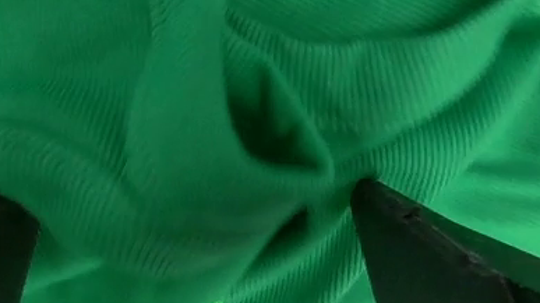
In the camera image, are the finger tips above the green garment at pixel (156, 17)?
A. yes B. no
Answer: B
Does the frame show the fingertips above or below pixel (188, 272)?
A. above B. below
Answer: A
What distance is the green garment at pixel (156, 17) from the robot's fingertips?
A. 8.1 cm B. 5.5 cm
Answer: B
